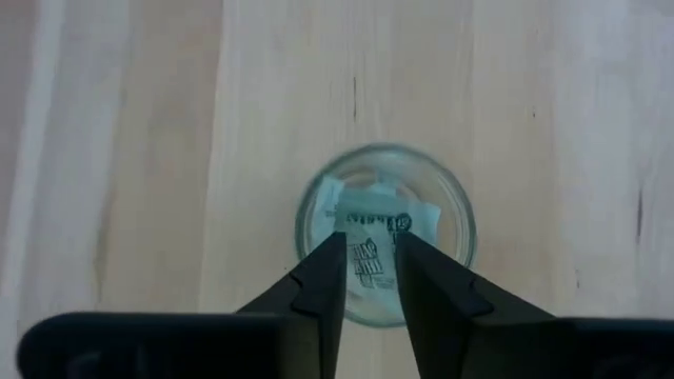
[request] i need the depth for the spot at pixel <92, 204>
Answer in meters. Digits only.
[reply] 0.172
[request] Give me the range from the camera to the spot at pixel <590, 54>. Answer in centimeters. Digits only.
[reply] 19.7
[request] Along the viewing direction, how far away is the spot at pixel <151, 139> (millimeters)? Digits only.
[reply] 177
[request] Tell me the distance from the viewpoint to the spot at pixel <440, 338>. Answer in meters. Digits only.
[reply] 0.077
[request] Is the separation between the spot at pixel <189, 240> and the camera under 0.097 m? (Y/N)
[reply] N
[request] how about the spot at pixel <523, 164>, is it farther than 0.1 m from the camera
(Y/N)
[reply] Y
